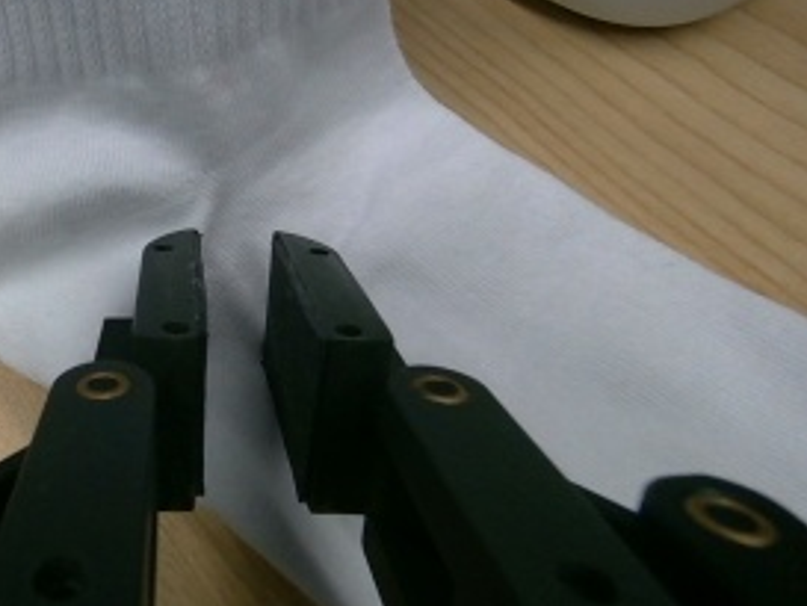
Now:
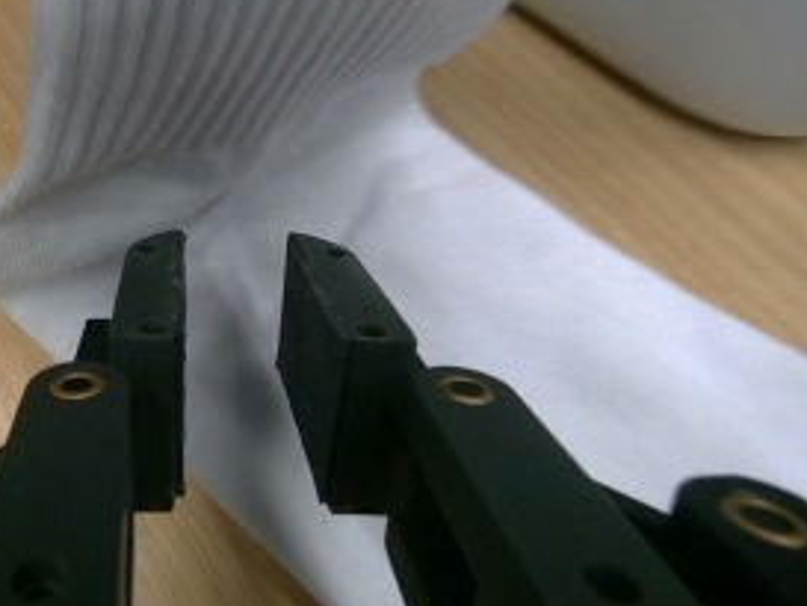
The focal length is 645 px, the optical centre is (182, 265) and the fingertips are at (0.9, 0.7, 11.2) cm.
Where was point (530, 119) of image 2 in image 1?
[422, 28]
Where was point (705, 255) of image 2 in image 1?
[587, 140]
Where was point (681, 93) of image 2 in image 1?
out of view
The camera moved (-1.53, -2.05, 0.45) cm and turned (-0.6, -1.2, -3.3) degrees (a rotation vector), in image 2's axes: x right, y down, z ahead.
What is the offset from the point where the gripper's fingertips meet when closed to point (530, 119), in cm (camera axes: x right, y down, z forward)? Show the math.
Same point in image 1: (422, 28)
Lens distortion: small
With the camera's turn undone = (422, 28) rotated by (0.6, 1.2, 3.3) degrees = (452, 33)
Disparity in y = 33 - 119 = -86 px
Pixels from centre = 33 - 265 = -232 px
Depth = (focal length * move down - pixels from centre * move ahead) / disparity = (645 * (-2.05) - (-232) * 0.45) / (-86) = (-1322.25 - (-104.4)) / (-86) = -1217.85 / (-86) = 14.2 cm
Right of the camera = (x - centre x) * depth / focal length = (530 - 182) * 14.2 / 645 = 7.7 cm
Down from the camera = (y - centre y) * depth / focal length = (119 - 265) * 14.2 / 645 = -3.2 cm
Offset = (right, down, depth) - fingertips = (7.7, -3.2, 14.2) - (0.9, 0.7, 11.2) = (6.8, -3.9, 3.0) cm
Between the fingers? no
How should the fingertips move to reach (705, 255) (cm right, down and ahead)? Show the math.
Same point in image 1: (587, 140)
Lens distortion: small
With the camera's turn undone = (587, 140) rotated by (0.6, 1.2, 3.3) degrees = (614, 156)
Disparity in y = 156 - 255 = -99 px
Pixels from centre = 156 - 265 = -109 px
Depth = (focal length * move down - pixels from centre * move ahead) / disparity = (645 * (-2.05) - (-109) * 0.45) / (-99) = (-1322.25 - (-49.05)) / (-99) = -1273.2 / (-99) = 12.9 cm
Right of the camera = (x - centre x) * depth / focal length = (705 - 182) * 12.9 / 645 = 10.5 cm
Down from the camera = (y - centre y) * depth / focal length = (255 - 265) * 12.9 / 645 = -0.2 cm
Offset = (right, down, depth) - fingertips = (10.5, -0.2, 12.9) - (0.9, 0.7, 11.2) = (9.6, -0.9, 1.7) cm
Between the fingers? no
